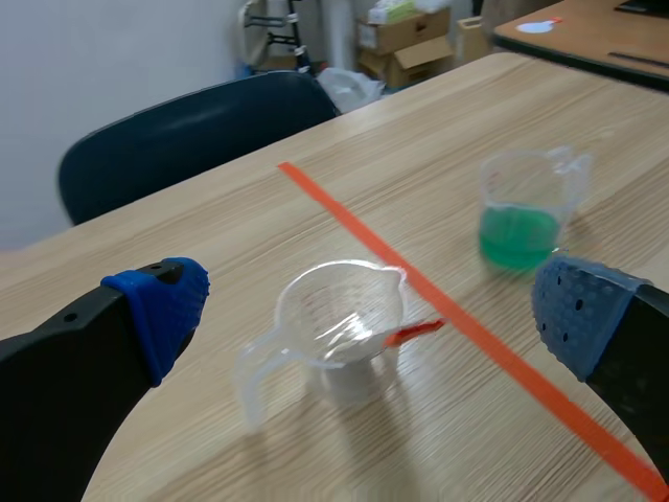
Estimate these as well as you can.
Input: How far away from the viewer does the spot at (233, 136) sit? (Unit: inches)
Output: 25.8 inches
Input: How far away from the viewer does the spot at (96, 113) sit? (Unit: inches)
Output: 44.8 inches
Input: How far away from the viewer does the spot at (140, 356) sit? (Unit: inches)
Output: 3.6 inches
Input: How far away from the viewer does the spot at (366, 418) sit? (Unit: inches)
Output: 12.5 inches
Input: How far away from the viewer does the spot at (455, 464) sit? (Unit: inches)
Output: 11.3 inches
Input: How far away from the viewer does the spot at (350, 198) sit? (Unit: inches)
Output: 20.6 inches
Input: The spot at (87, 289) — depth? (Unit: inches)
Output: 18.0 inches
